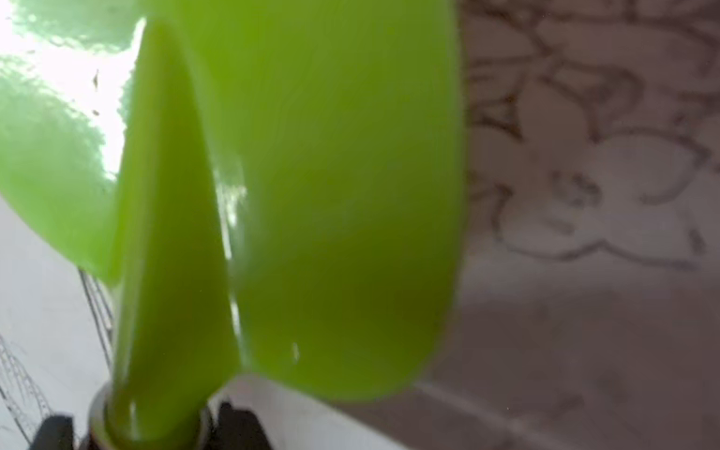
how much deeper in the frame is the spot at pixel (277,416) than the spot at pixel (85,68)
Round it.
around 4cm
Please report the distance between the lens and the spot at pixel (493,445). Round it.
around 10cm
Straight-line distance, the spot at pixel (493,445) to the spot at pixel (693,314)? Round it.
around 3cm
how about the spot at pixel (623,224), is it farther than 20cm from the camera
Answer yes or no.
no
